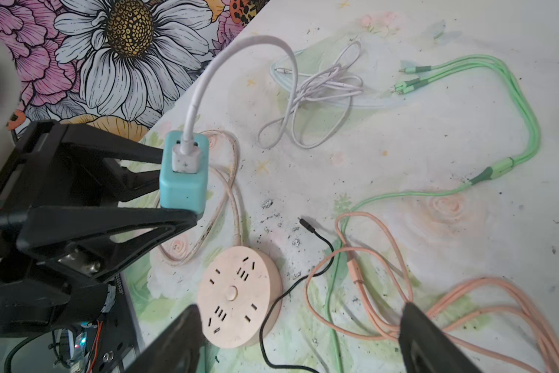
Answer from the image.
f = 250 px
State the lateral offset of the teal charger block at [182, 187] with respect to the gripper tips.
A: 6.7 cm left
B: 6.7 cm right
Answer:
A
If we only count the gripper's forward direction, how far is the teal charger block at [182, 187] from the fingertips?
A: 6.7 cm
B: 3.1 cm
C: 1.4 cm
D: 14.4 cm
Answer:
A
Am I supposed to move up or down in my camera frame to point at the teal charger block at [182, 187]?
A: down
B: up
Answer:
B
